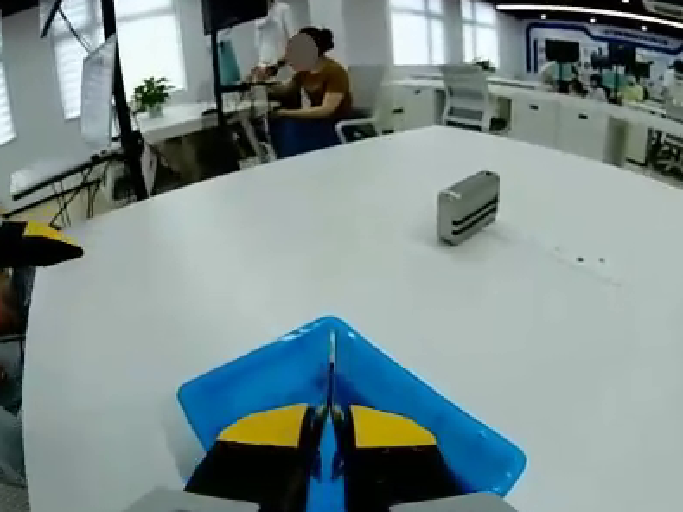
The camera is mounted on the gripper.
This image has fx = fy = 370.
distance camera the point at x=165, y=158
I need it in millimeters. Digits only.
2363
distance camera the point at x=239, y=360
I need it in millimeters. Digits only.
222
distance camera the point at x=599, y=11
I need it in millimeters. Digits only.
3853
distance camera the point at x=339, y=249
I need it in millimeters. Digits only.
447
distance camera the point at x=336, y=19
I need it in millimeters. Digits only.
3181
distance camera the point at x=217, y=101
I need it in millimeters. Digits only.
1734
